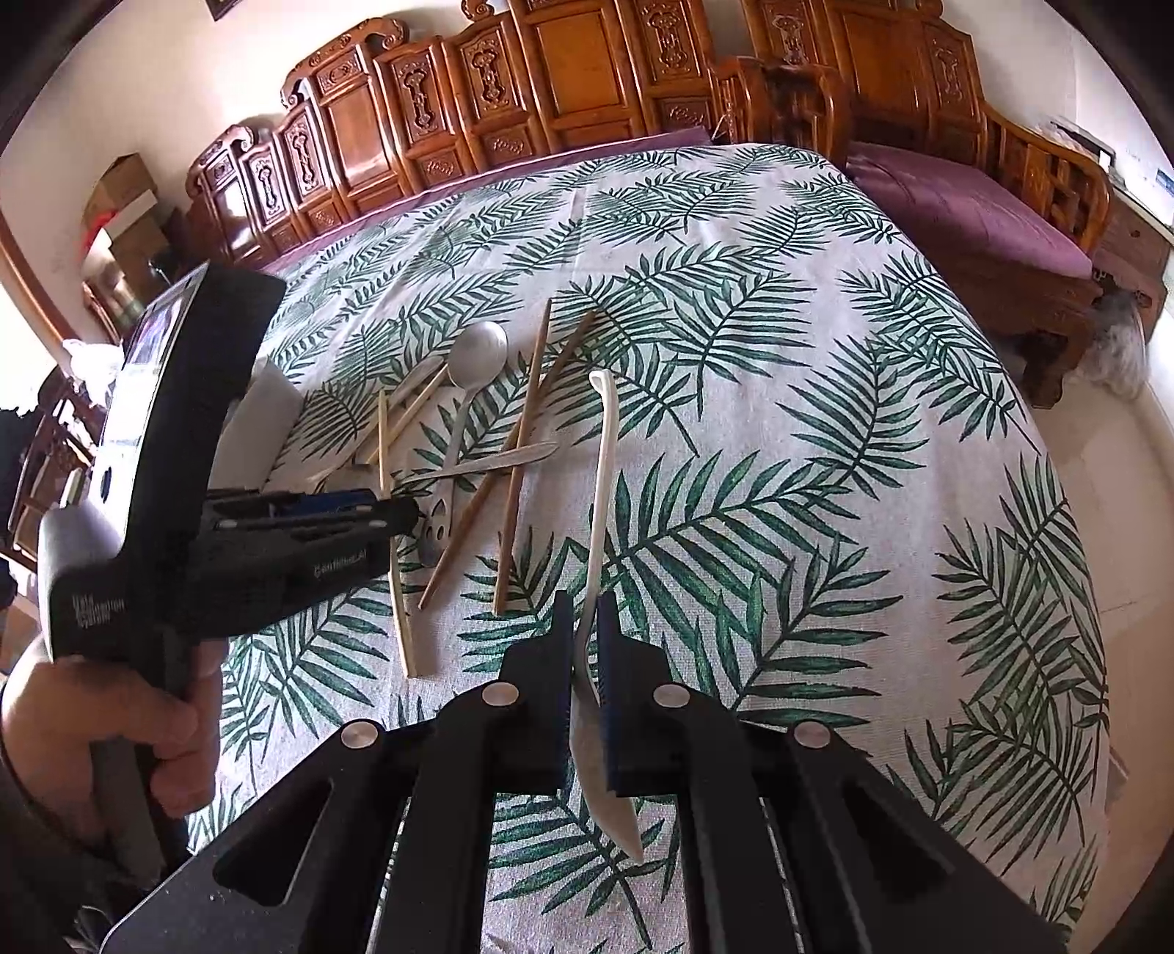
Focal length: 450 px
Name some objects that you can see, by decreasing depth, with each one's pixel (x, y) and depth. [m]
- metal spoon: [478, 355]; 0.273 m
- light wooden chopstick: [461, 531]; 0.211 m
- light wooden chopstick: [508, 531]; 0.205 m

